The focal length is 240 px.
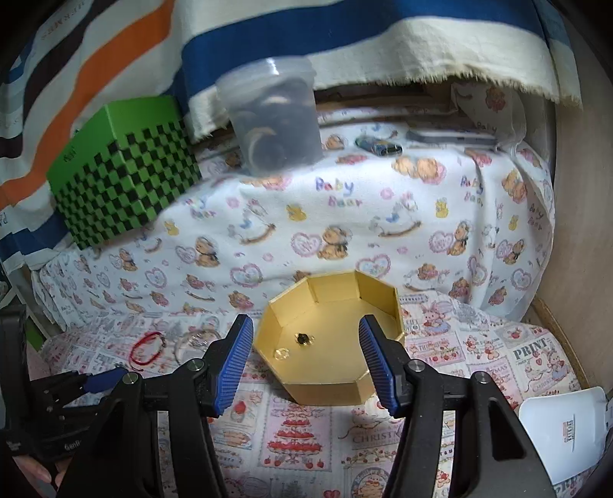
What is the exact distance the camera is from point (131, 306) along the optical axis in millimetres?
296

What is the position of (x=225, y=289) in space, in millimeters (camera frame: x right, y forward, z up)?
(-93, 256, -35)

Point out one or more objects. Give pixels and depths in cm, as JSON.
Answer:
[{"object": "gold box", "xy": [329, 305], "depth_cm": 24.4}]

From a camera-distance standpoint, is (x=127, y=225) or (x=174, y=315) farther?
(x=174, y=315)

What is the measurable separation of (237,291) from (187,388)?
19.9 centimetres

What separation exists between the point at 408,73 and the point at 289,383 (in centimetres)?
25.1

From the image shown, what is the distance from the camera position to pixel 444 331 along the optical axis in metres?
0.188

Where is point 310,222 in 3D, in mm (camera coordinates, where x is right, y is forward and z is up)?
(4, 205, 31)

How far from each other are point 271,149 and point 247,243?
0.091 metres

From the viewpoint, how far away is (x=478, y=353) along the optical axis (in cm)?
16.2

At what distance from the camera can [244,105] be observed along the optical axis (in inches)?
6.47

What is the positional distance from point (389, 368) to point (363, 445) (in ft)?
0.336

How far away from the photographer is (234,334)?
95mm

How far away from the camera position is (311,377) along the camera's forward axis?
0.580 feet

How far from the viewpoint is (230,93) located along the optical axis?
0.155 metres

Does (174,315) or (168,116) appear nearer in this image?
(168,116)

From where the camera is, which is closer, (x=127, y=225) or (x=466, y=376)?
(x=466, y=376)

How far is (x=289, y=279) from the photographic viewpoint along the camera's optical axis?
242 mm
